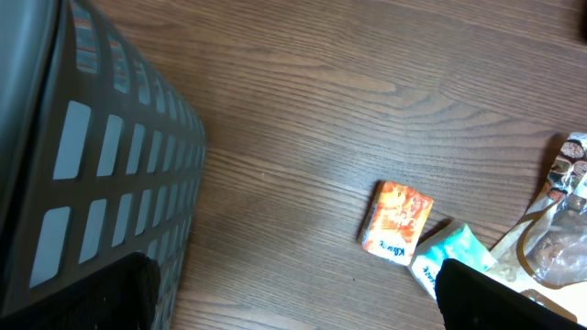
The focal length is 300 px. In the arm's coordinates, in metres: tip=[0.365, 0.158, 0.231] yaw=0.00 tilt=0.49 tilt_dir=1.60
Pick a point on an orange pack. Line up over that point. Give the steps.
Orange pack: at (400, 206)
Where the gripper would land: (298, 203)
Offset right in the image: about 0.105 m
Offset up in the image: about 0.000 m
Image right, in the arm's axes = (cos(yaw), sin(yaw)) = (cos(0.00), sin(0.00)) = (1.000, 0.000)
Image up, in the arm's axes = (-sin(yaw), cos(yaw)) = (0.000, 1.000)
Move = offset right * image right + offset up * image up = 0.105 * (1.000, 0.000) + 0.000 * (0.000, 1.000) = (0.105, 0.000) m
Target = tip + move = (0.365, 0.158) + (0.105, 0.000) = (0.470, 0.158) m
Length of the move = sqrt(0.105^2 + 0.000^2) = 0.105 m
Already lined up (within 0.02 m)? 0.105 >= 0.02, so no
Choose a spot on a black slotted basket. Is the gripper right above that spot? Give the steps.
Black slotted basket: at (105, 147)
Where the gripper would land: (298, 203)
Offset right in the image: about -0.076 m
Offset up in the image: about 0.042 m
Image right, in the arm's axes = (cos(yaw), sin(yaw)) = (cos(0.00), sin(0.00)) = (1.000, 0.000)
Image up, in the arm's axes = (-sin(yaw), cos(yaw)) = (0.000, 1.000)
Move = offset right * image right + offset up * image up = -0.076 * (1.000, 0.000) + 0.042 * (0.000, 1.000) = (-0.076, 0.042) m
Target = tip + move = (0.365, 0.158) + (-0.076, 0.042) = (0.289, 0.200) m
Length of the move = sqrt((-0.076)^2 + 0.042^2) = 0.087 m
Lined up (within 0.02 m)? 0.087 >= 0.02, so no
